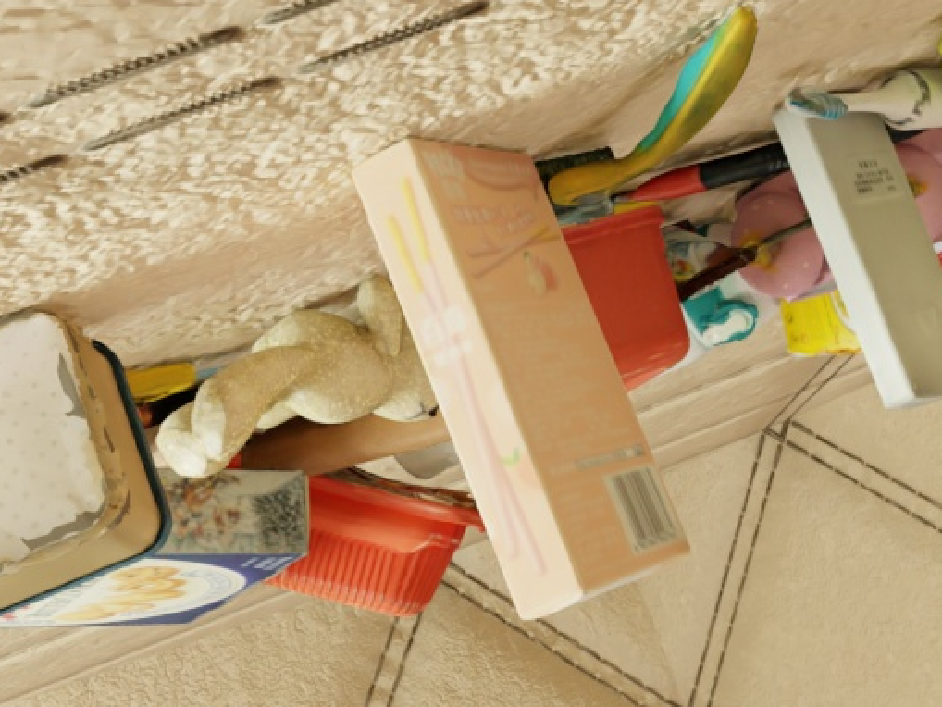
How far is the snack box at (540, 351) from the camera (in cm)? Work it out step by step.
Edge pixels: (425, 139), (603, 590)
Real size across the view ~ 16.3 cm
Size in the image = sqrt((603 - 425)**2 + (590 - 139)**2) = 485 px
Focal length ~ 1700 px
Depth = focal length * real size / size in the image = 1700 * 16.3 / 485 = 57.1 cm
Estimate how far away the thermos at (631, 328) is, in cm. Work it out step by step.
Edge pixels: (396, 457), (753, 298)
Real size across the view ~ 20.9 cm
Size in the image = sqrt((753 - 396)**2 + (457 - 298)**2) = 391 px
Depth = focal length * real size / size in the image = 1700 * 20.9 / 391 = 90.9 cm
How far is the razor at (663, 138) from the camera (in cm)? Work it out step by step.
Edge pixels: (549, 199), (756, 39)
Real size across the view ~ 9.1 cm
Size in the image = sqrt((756 - 549)**2 + (199 - 39)**2) = 262 px
Depth = focal length * real size / size in the image = 1700 * 9.1 / 262 = 59.0 cm
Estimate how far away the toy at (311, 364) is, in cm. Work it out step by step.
Edge pixels: (153, 446), (416, 348)
Real size across the view ~ 11.9 cm
Size in the image = sqrt((416 - 153)**2 + (446 - 348)**2) = 281 px
Depth = focal length * real size / size in the image = 1700 * 11.9 / 281 = 72.0 cm
